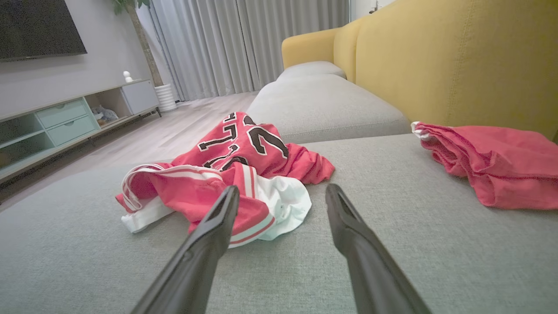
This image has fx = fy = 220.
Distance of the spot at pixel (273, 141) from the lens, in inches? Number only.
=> 10.9
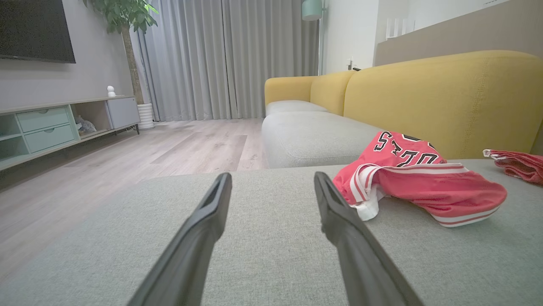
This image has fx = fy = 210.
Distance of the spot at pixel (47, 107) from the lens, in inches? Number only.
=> 60.1
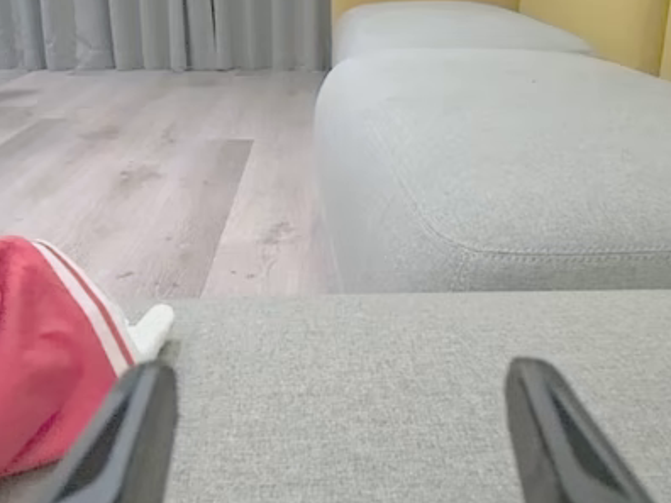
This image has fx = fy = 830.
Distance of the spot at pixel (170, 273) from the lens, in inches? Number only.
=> 58.4
